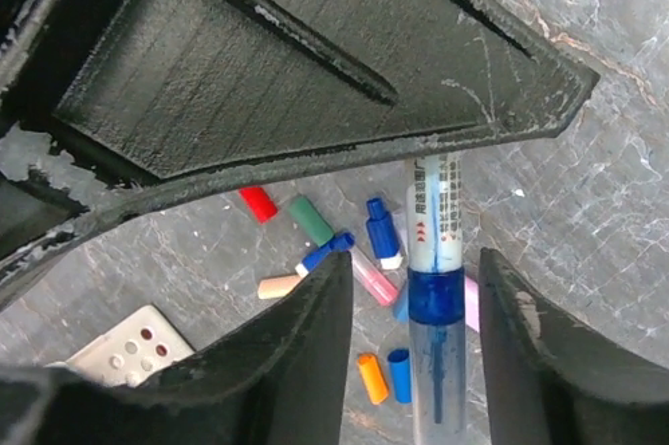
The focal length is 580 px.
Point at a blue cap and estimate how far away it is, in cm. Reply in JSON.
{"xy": [394, 374], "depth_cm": 36.3}
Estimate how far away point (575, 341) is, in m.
0.087
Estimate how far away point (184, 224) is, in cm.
37.0
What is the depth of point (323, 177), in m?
0.334
